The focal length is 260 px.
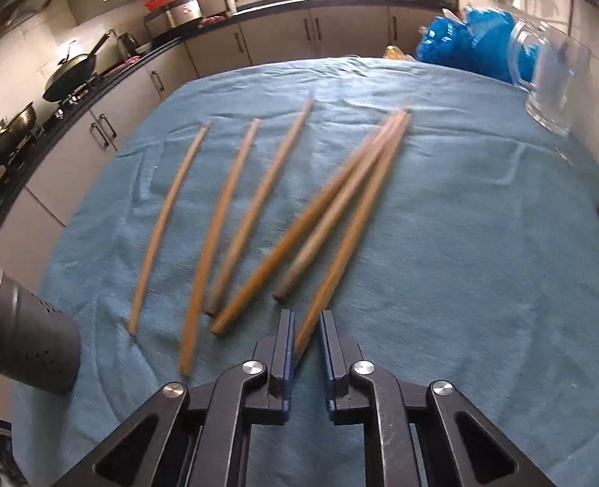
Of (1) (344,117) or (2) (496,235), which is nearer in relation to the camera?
(2) (496,235)

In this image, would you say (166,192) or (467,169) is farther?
(166,192)

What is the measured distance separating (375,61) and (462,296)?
36.7 centimetres

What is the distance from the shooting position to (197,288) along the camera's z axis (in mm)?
152

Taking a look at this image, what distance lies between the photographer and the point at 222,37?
1.005 metres

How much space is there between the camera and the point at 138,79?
0.822 meters

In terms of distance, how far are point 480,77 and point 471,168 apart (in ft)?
0.912

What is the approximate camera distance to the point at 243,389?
6.8cm

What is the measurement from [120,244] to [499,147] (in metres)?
0.362

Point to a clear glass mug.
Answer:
[553,83]

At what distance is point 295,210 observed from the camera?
0.173 metres

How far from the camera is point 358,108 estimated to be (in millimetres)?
236

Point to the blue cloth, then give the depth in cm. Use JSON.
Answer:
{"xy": [453, 255], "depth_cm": 13.5}

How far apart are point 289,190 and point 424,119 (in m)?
0.160

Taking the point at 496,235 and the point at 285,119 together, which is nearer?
the point at 496,235

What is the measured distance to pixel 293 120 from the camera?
239 millimetres

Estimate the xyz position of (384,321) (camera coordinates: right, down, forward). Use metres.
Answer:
(0.043, 0.040, 0.123)

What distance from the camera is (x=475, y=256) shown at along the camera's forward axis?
13.1 cm

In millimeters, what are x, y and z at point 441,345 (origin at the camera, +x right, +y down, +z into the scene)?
(73, 52, 110)
